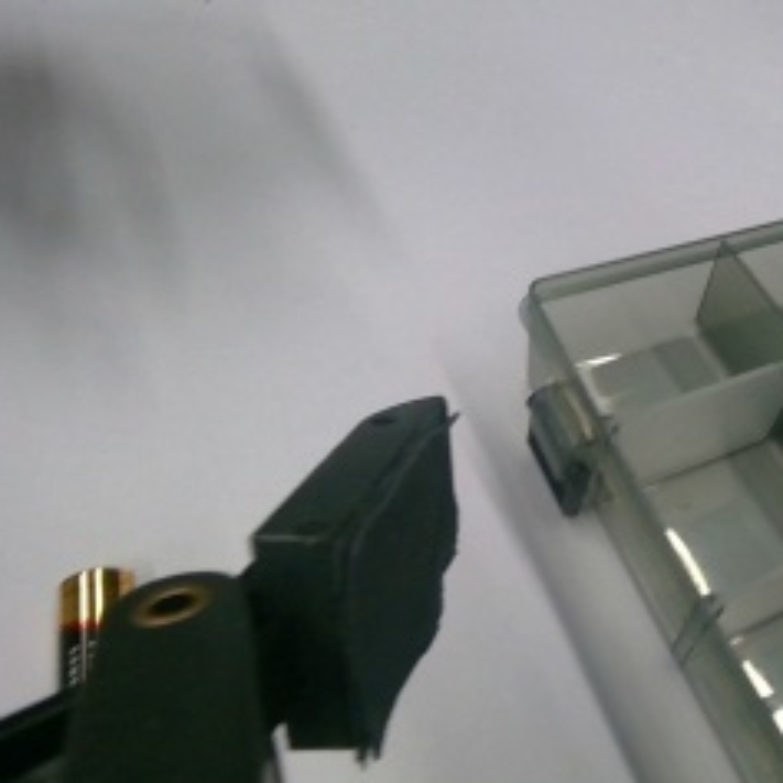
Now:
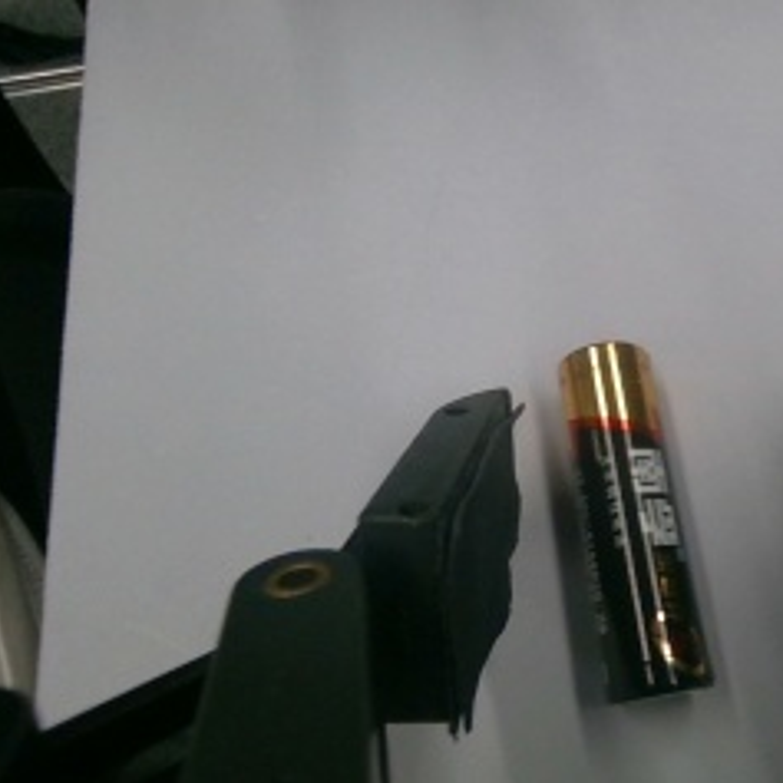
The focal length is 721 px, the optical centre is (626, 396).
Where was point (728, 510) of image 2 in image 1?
hidden
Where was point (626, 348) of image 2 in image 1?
[110, 570]
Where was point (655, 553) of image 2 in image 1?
hidden
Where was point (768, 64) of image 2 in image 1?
[272, 352]
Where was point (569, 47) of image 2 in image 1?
[124, 354]
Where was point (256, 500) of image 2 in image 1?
out of view
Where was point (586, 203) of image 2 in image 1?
[120, 467]
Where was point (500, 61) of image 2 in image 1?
[67, 370]
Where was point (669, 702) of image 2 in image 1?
out of view
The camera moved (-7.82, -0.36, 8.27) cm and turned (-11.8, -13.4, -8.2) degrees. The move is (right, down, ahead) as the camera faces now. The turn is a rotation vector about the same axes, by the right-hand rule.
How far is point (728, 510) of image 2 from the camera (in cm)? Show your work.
Same point in image 1: hidden, so can't triangulate
Estimated depth ~ 11.0 cm
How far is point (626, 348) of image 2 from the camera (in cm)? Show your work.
Same point in image 1: (110, 570)
Lens distortion: small
Without the rotation = (110, 570) rotated by (11.8, 13.4, 8.2) degrees = (331, 353)
Parallax in x = 331 - 626 = -295 px
Pixels from centre = 331 - 626 = -295 px
Depth = (focal length * move right - pixels from centre * move ahead) / parallax = (721 * (-7.82) - (-295) * 8.27) / (-295) = (-5638.22 - (-2439.65)) / (-295) = -3198.57 / (-295) = 10.8 cm
